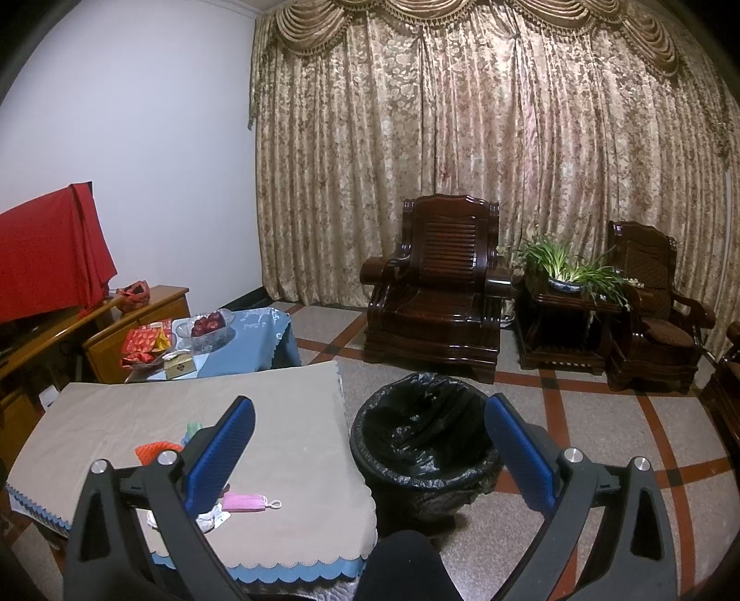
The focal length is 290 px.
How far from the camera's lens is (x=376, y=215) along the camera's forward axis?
91.31 inches

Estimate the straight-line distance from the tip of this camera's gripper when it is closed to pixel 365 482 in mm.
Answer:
499

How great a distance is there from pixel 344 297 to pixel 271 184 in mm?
1369

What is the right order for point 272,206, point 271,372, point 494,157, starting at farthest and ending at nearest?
point 272,206 > point 494,157 > point 271,372

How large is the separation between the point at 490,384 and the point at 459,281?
2.508 ft

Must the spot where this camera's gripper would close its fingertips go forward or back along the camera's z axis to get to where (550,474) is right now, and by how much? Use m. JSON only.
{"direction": "back", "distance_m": 0.064}

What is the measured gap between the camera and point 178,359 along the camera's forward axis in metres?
0.819

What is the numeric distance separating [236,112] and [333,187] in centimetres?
136.2

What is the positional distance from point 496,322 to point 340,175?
5.846ft

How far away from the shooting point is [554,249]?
1522 mm

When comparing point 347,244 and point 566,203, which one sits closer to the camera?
point 566,203

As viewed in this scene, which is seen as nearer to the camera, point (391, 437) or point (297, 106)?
point (391, 437)

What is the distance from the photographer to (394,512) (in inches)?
20.67

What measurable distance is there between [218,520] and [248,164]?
9.678 ft

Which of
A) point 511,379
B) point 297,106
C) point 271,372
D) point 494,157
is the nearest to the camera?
point 271,372

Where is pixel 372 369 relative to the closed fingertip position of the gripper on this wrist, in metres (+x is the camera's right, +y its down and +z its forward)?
(0.009, 0.295, 1.598)

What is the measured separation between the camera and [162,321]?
0.964m

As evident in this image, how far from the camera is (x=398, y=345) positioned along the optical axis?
5.401 feet

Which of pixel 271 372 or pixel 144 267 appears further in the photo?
pixel 144 267

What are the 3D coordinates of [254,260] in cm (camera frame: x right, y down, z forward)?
(-122.0, -57.1, 278.6)

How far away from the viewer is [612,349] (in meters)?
1.310

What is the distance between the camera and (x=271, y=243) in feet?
9.046

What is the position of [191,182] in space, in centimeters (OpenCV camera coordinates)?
(-149.3, -110.6, 183.2)

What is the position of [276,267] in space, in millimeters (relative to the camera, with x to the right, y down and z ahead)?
(-984, -499, 2835)

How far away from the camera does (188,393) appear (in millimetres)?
743

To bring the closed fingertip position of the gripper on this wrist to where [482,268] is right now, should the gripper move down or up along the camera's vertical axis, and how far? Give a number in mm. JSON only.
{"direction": "up", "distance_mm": 362}

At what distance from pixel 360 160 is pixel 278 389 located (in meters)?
2.065
